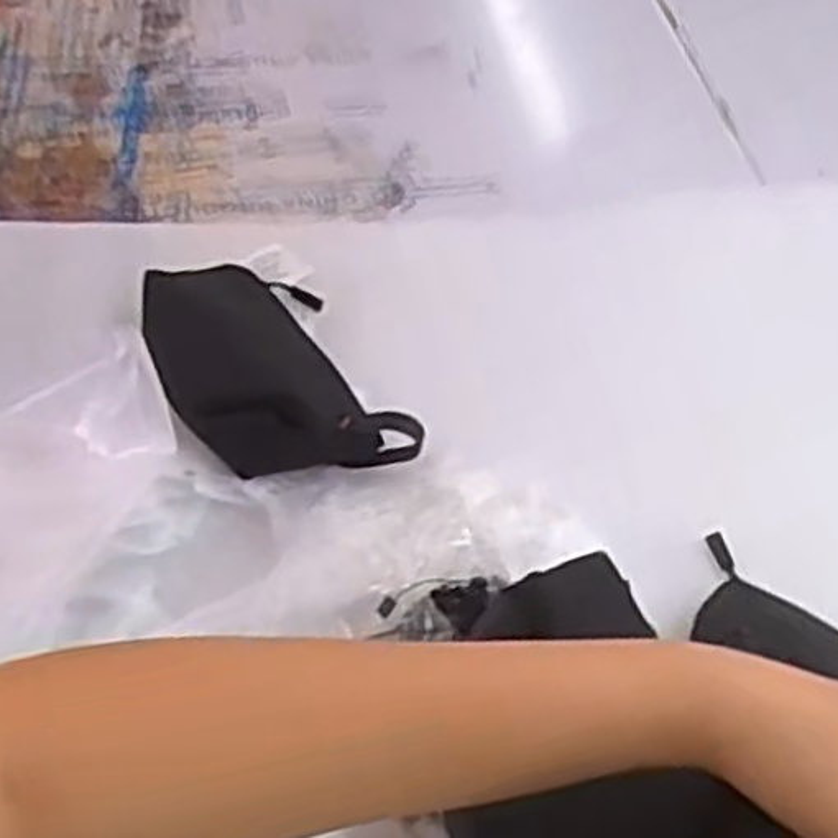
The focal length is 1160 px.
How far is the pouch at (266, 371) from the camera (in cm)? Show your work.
Edge pixels: (145, 272), (419, 453)
Actual span ≈ 19.5 cm
Span in the image = √((419 - 145)² + (453 - 272)²) = 328 px
Distance = focal length × actual span / span in the image = 1160 × 19.5 / 328 = 69.0 cm
